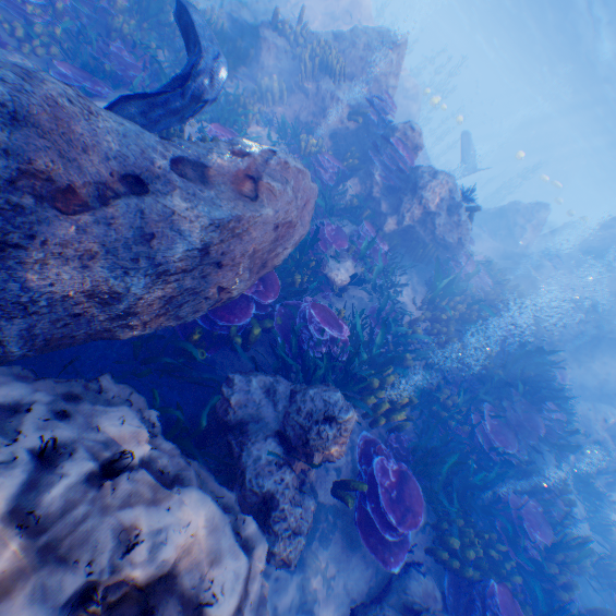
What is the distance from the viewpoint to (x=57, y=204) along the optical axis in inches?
132

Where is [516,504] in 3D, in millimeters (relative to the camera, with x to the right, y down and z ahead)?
(4627, 4325, 7720)

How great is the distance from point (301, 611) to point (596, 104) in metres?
38.4

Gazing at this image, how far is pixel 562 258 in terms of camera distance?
804 inches

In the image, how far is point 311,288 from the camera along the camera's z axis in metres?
8.10

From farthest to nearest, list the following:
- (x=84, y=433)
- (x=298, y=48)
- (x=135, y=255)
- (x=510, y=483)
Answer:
1. (x=298, y=48)
2. (x=510, y=483)
3. (x=135, y=255)
4. (x=84, y=433)

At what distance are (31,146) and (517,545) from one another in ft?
34.0

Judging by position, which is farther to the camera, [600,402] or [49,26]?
[600,402]

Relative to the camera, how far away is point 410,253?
416 inches

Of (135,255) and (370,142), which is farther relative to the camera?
(370,142)

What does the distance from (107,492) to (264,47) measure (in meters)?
12.5

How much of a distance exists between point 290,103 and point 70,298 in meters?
9.68

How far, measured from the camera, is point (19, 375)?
2.14m

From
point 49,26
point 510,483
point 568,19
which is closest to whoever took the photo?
point 49,26

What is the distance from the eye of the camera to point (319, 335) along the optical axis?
642 centimetres

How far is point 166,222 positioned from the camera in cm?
404

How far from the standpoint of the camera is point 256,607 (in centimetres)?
253

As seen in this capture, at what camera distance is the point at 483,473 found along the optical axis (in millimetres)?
7234

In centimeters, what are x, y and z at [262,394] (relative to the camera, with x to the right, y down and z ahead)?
(-60, 114, 477)

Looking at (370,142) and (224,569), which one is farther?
(370,142)

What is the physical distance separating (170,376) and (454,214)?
8377 mm

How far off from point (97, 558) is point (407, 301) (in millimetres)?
8548

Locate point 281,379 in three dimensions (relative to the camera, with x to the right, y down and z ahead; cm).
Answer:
(-36, 100, 501)
